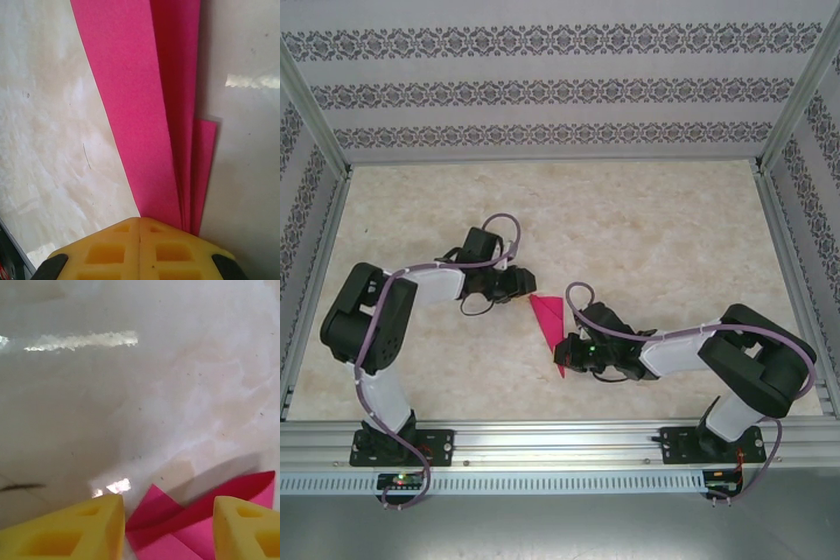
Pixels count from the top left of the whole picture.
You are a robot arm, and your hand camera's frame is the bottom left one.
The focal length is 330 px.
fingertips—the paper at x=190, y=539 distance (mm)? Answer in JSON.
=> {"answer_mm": 32}
